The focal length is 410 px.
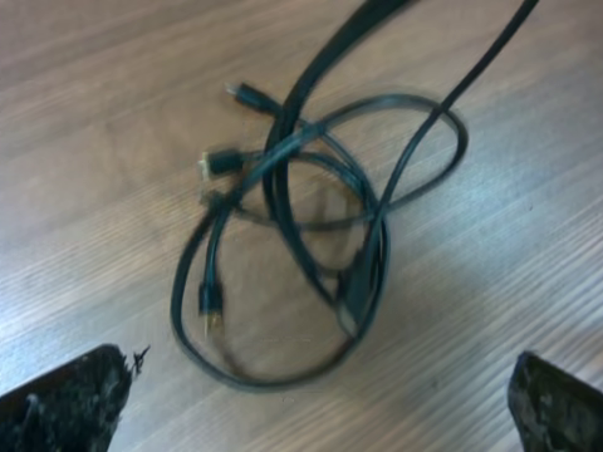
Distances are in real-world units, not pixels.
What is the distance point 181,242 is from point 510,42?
1.074ft

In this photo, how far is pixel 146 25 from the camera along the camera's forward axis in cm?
28.8

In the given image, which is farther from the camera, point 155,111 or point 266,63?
point 266,63

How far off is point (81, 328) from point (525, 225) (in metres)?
0.327

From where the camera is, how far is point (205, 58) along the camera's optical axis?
29.3 centimetres

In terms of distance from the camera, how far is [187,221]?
0.884 ft

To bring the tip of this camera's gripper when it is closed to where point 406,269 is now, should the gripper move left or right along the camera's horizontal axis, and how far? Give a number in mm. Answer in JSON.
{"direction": "right", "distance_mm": 72}

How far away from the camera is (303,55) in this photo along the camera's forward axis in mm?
308

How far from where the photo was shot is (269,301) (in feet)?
0.886

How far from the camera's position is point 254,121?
0.291 metres

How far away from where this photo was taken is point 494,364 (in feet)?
0.961

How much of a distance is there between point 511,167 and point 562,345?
148 mm

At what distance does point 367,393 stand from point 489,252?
0.467ft

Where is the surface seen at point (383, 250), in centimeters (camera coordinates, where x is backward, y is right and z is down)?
(-29.2, 6.0, 1.8)

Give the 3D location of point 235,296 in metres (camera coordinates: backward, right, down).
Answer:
(-0.267, -0.042, 0.046)

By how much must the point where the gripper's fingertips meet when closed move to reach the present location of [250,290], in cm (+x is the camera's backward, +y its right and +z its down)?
(-17.4, -3.7, 0.8)

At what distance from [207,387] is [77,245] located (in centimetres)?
11.8

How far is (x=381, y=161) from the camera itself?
1.000ft

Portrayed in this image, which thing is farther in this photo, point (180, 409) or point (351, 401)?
point (351, 401)

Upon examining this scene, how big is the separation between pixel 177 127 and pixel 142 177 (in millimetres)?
42

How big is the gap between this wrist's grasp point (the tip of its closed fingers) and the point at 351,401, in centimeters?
19.4

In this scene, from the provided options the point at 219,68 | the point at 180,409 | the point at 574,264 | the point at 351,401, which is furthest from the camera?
the point at 574,264

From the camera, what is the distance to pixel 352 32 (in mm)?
314

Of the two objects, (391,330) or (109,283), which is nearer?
(109,283)

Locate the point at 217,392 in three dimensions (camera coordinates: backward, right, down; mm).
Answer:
(-254, -51, 103)

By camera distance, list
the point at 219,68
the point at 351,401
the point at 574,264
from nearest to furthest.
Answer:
the point at 351,401, the point at 219,68, the point at 574,264

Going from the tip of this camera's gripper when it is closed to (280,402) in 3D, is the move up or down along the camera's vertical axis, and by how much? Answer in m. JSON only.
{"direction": "down", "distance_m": 0.079}
